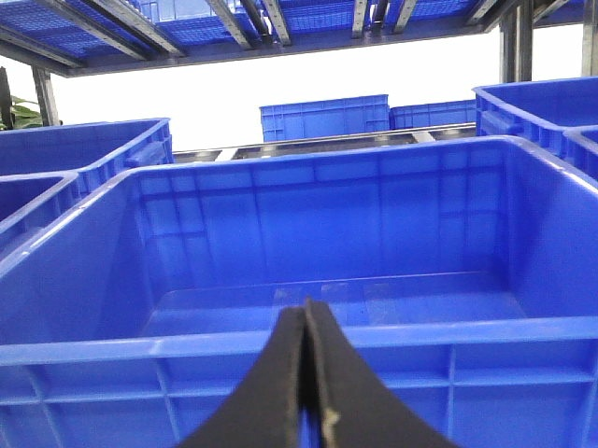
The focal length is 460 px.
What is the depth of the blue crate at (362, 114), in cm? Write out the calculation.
Real size ≈ 42.3 cm
Edge pixels: (261, 124), (388, 112)
Size in pixels = √((388 - 261)² + (124 - 112)²) = 128 px
Distance from the camera = focal length × real size / size in pixels = 460 × 42.3 / 128 = 152.0 cm
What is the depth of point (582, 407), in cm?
22.1
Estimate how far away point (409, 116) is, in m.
1.839
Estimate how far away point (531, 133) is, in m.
0.556
